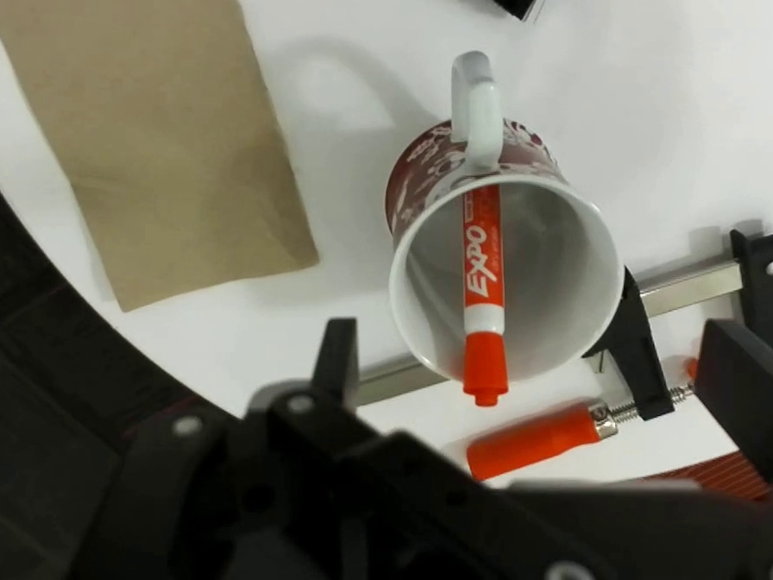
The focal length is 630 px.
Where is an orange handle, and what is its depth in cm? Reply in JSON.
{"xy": [542, 438], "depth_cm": 38.4}
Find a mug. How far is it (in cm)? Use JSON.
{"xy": [480, 151], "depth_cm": 22.8}
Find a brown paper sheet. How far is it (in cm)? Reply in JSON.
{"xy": [120, 28], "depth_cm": 27.8}
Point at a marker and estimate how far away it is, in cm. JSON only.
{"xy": [484, 289], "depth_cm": 26.0}
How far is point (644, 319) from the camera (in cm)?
34.0
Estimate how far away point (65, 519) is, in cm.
146.9
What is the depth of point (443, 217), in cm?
32.3
